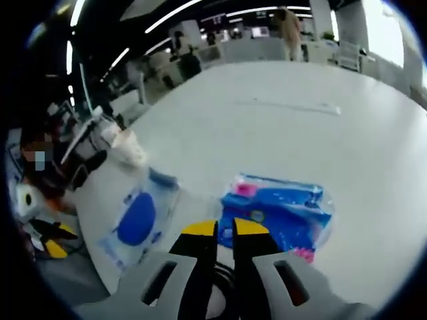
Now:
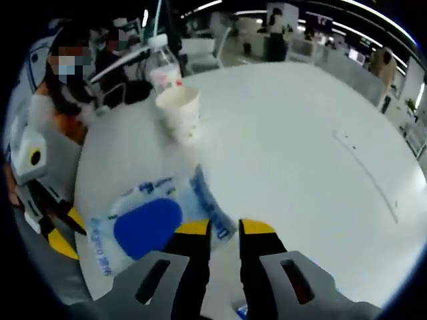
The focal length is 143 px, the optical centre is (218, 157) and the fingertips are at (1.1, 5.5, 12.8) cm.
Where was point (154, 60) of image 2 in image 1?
[99, 125]
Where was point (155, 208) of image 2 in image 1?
[136, 203]
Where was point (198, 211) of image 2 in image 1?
[161, 190]
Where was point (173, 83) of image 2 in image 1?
[117, 133]
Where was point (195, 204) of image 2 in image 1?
[159, 187]
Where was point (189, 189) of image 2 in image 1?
[151, 182]
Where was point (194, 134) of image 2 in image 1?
[142, 155]
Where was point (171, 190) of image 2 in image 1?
[141, 189]
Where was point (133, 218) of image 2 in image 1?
[127, 220]
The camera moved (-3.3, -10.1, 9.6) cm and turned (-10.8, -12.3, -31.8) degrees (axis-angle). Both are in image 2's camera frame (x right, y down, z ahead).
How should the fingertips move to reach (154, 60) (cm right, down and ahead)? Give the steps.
Match in image 1: (99, 125)
Lens distortion: too large to triangulate
Depth ≈ 17.3 cm
Right of the camera ≈ -10.4 cm
Down from the camera ≈ -15.7 cm
Offset = (right, down, depth) - fingertips = (-10.4, -15.7, 17.3) - (1.1, 5.5, 12.8) = (-11.5, -21.2, 4.5) cm
Would closing now pinch that exact spot? no
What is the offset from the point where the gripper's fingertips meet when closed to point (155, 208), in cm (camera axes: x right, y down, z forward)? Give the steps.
Match in image 1: (136, 203)
Lens distortion: too large to triangulate
Depth ≈ 15.8 cm
Right of the camera ≈ -8.0 cm
Down from the camera ≈ 6.4 cm
Offset = (right, down, depth) - fingertips = (-8.0, 6.4, 15.8) - (1.1, 5.5, 12.8) = (-9.1, 0.9, 3.0) cm
Would closing now pinch that exact spot? no
